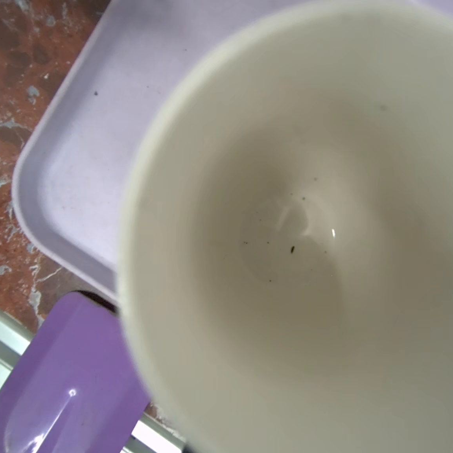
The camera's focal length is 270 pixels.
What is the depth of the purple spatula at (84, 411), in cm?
13.8
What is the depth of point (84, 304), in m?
0.145
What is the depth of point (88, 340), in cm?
14.1
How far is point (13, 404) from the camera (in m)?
0.132
